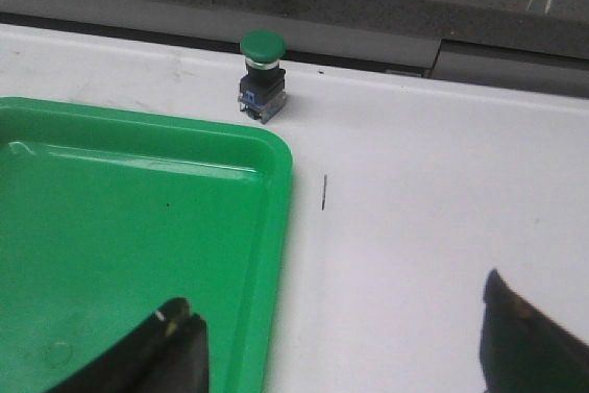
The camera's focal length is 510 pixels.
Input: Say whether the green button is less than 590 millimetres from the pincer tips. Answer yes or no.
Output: yes
